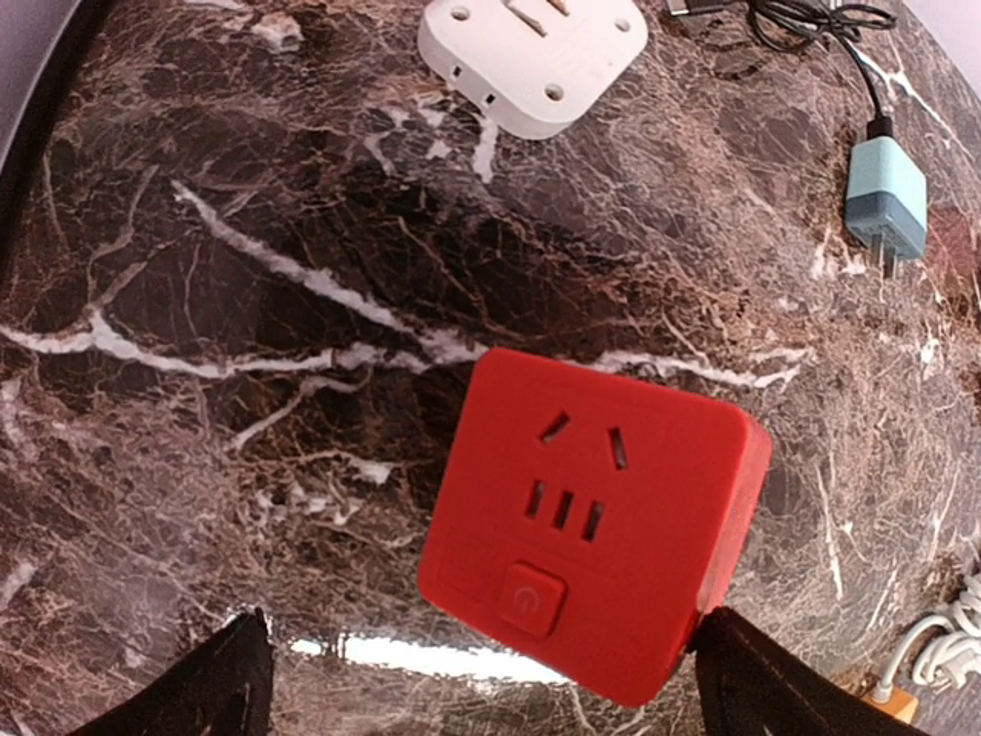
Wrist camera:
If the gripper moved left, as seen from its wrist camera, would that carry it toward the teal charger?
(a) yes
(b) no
b

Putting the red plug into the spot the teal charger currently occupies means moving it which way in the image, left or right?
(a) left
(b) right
b

